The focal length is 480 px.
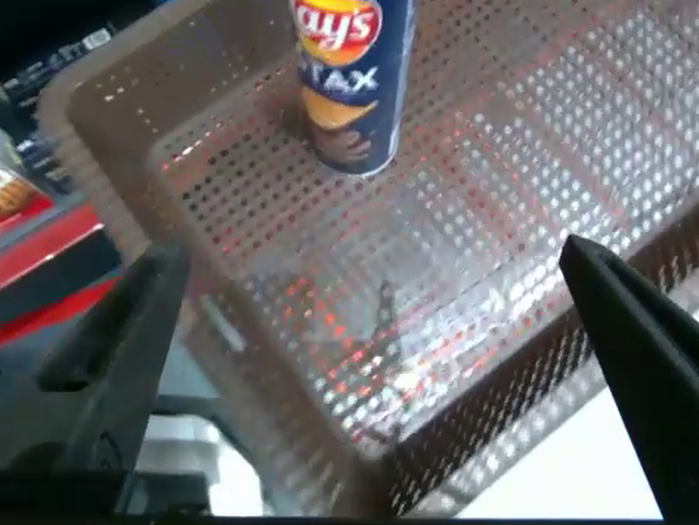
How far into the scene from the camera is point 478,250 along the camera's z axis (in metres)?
0.35

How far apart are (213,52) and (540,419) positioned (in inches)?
11.88

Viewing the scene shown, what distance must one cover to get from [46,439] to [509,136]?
1.199 feet

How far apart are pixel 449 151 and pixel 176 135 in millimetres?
203

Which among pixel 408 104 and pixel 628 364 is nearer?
pixel 628 364

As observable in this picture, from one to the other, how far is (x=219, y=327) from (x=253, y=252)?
0.08 m

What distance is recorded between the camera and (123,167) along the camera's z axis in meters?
0.32

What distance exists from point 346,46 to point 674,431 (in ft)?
0.64

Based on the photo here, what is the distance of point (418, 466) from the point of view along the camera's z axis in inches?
11.35

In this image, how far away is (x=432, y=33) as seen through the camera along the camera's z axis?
383 millimetres

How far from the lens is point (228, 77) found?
342 mm

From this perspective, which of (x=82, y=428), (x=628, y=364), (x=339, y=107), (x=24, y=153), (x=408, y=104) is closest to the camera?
(x=82, y=428)

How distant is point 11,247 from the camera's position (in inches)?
24.62

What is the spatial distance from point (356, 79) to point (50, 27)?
0.55 m

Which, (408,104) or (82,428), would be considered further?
(408,104)

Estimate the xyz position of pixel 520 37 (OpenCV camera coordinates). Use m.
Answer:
(0.136, -0.179, 0.383)

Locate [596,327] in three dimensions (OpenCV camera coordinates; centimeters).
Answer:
(5.3, 1.4, 10.5)

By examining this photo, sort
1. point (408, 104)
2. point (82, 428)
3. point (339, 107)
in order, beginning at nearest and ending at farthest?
point (82, 428) < point (339, 107) < point (408, 104)

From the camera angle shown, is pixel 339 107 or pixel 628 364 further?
pixel 339 107

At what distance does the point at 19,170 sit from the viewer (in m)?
0.56

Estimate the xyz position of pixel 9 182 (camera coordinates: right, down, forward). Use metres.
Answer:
(-0.398, -0.093, 0.554)

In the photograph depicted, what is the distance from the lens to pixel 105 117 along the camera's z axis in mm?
312

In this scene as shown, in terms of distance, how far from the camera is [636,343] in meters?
0.09
